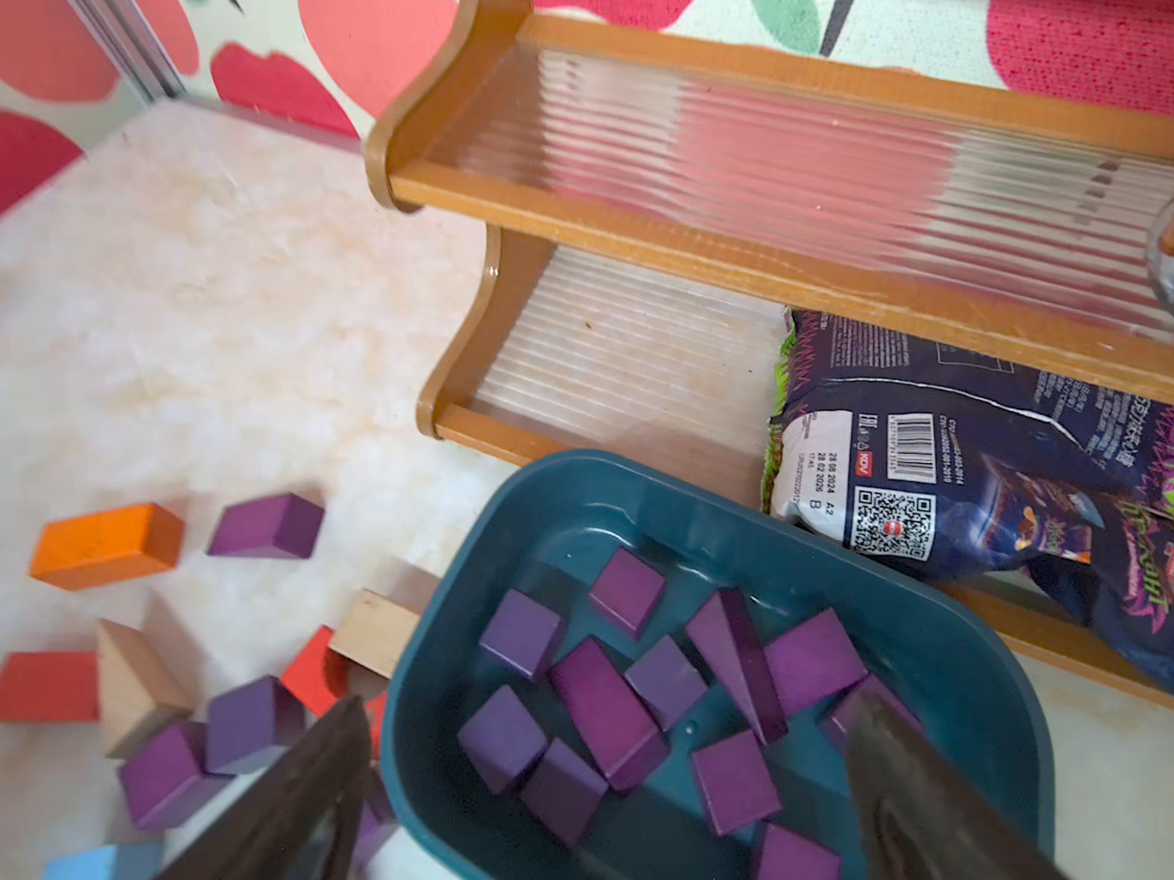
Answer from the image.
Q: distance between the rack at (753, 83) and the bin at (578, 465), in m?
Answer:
~0.199 m
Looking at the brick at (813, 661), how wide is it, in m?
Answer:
~0.039 m
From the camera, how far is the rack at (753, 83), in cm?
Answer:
~29.0 cm
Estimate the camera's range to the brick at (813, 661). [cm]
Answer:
~26.7 cm
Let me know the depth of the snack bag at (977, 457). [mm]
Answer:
~258 mm
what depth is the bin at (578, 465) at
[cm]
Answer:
~28.8 cm
